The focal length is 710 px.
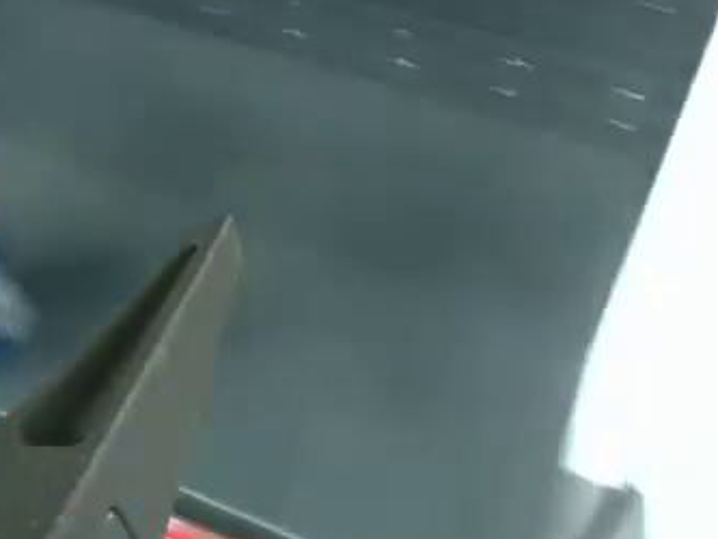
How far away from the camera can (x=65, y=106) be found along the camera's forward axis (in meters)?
0.436

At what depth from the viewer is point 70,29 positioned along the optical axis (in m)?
0.501

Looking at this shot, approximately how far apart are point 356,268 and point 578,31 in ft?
0.608

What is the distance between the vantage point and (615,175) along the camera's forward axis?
15.42 inches

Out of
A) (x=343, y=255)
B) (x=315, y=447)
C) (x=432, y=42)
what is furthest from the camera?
(x=432, y=42)

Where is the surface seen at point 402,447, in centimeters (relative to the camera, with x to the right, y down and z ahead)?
(1.8, 6.9, 27.6)

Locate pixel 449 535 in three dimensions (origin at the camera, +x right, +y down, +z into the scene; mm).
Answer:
(33, 95, 251)

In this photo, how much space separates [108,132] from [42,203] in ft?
0.209

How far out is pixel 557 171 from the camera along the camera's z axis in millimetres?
397

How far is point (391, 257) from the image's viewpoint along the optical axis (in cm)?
35.0

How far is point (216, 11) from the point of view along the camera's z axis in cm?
49.0

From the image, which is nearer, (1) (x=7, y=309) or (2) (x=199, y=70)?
(1) (x=7, y=309)

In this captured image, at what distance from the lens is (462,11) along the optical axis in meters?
0.409

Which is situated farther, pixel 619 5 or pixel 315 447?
pixel 619 5

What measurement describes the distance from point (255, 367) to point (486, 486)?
106mm

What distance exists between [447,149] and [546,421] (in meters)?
0.184

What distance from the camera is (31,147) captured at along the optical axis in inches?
15.98

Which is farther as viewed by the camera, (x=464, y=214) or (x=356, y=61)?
(x=356, y=61)

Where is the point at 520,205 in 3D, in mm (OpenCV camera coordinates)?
(89, -34, 378)

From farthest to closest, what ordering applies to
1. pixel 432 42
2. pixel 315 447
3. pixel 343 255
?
pixel 432 42 > pixel 343 255 > pixel 315 447

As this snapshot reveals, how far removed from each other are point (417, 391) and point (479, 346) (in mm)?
38

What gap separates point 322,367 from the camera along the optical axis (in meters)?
0.302

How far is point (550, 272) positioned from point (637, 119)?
0.417 feet
